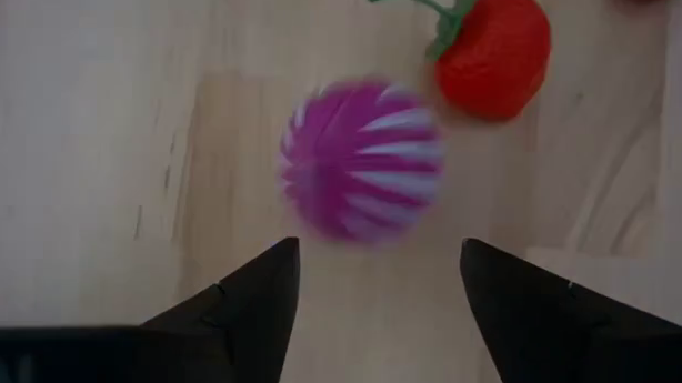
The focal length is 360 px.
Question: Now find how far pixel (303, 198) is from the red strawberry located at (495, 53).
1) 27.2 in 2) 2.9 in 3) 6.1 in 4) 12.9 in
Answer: 2)

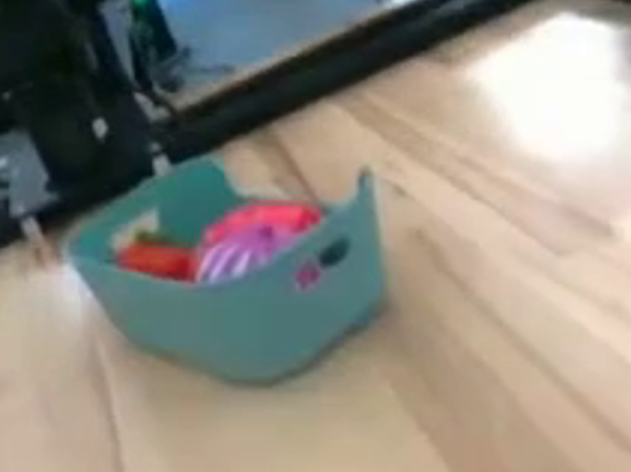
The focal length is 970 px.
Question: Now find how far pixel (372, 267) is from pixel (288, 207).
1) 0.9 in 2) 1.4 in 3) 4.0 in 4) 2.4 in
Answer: 4)

